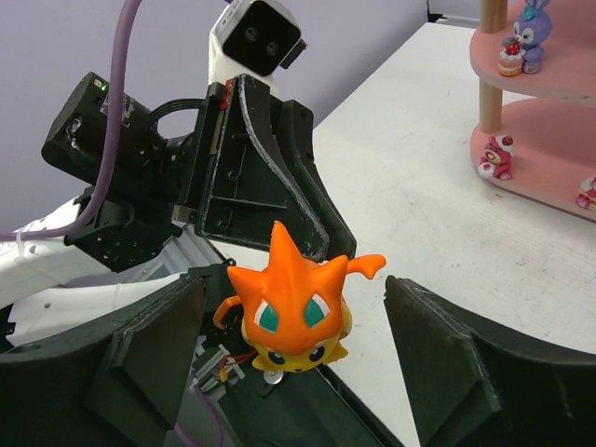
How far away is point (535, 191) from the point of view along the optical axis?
485mm

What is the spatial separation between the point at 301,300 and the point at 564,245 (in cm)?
48.2

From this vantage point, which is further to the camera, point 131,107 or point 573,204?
point 573,204

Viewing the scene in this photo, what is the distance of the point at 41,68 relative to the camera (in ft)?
1.593

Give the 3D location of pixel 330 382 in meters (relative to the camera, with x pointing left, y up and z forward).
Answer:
(-0.044, -0.207, 0.472)

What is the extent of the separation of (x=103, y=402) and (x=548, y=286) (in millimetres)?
500

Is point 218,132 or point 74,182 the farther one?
point 74,182

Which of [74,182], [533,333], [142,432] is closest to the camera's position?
[142,432]

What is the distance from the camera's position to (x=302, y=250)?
0.180 metres

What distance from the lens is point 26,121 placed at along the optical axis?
1.652ft

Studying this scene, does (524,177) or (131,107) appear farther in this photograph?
(524,177)

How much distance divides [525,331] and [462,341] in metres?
0.414

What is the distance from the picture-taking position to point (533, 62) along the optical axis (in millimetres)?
373

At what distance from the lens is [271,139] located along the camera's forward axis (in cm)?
20.6

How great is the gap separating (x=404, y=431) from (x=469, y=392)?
392 mm

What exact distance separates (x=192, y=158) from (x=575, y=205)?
0.473 m

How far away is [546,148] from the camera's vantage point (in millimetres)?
511

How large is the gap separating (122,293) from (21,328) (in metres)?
0.105

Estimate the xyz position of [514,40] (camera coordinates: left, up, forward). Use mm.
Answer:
(-228, 190, 378)

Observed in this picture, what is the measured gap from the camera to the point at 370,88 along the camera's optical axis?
2.572ft

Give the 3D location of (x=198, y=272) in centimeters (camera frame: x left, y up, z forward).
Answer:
(12.3, -6.3, 46.5)

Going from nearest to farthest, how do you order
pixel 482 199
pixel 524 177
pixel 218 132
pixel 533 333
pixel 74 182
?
pixel 218 132 < pixel 533 333 < pixel 524 177 < pixel 482 199 < pixel 74 182

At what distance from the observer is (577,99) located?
0.353m
